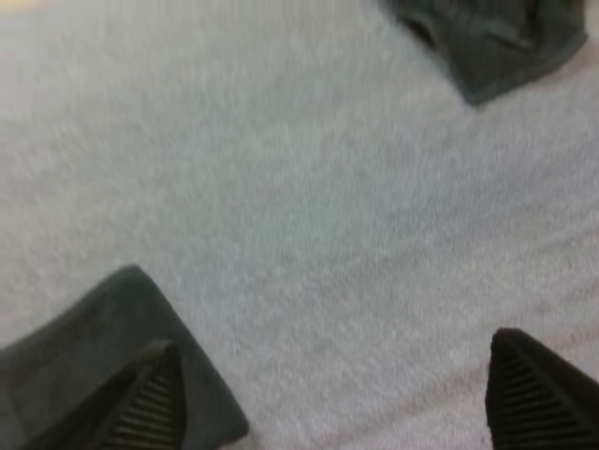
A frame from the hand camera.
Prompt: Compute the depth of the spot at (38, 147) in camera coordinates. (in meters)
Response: about 0.496 m

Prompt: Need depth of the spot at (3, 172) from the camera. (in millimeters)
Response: about 484 mm

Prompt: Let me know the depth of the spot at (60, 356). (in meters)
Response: about 0.398 m

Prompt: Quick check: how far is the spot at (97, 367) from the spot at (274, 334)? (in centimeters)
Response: about 12.5 cm

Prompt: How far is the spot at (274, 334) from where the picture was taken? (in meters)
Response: about 0.428 m

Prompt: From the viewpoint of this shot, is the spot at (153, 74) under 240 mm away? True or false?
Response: false

